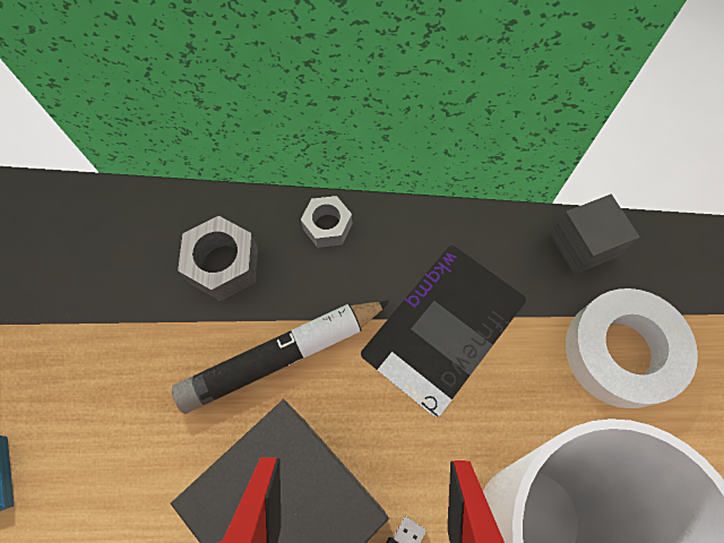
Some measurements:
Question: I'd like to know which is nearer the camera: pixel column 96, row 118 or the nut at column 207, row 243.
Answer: The nut at column 207, row 243.

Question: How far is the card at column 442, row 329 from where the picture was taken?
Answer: Approx. 30.3 centimeters.

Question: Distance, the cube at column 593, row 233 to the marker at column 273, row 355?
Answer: Approx. 18.3 centimeters.

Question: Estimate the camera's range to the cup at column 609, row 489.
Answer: Approx. 23.0 centimeters.

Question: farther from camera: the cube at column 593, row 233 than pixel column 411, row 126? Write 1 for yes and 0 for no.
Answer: 0

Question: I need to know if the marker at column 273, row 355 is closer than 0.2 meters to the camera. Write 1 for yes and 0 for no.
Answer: 0

